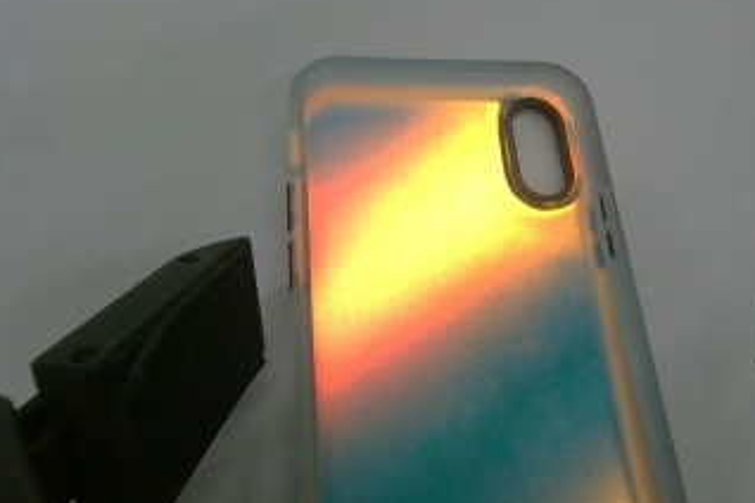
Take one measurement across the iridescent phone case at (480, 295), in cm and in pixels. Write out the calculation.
Real size ≈ 8.0 cm
Edges: (295, 297), (635, 294)
Size in the image = sqrt((635 - 295)^2 + (297 - 294)^2) = 340 px
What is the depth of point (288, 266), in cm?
11.1
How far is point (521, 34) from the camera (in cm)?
14.9
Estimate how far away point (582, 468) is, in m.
0.109
